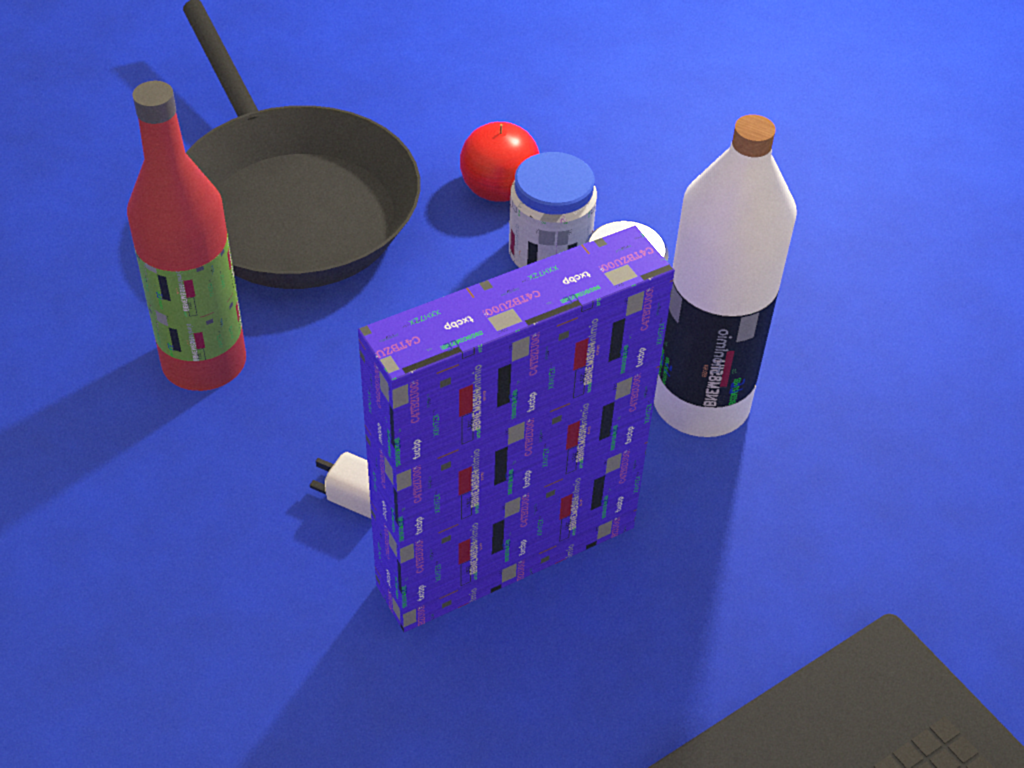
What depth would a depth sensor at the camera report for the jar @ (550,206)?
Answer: 1.35 metres
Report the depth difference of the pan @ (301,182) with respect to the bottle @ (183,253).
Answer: 0.30 metres
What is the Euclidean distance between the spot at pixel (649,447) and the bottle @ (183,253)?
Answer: 0.43 metres
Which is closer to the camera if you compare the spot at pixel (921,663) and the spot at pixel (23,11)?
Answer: the spot at pixel (921,663)
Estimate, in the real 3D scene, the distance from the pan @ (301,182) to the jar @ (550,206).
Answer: 0.29 metres
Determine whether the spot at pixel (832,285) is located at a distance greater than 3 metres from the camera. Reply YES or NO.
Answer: NO
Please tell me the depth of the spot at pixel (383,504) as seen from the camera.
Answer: 1.08 metres
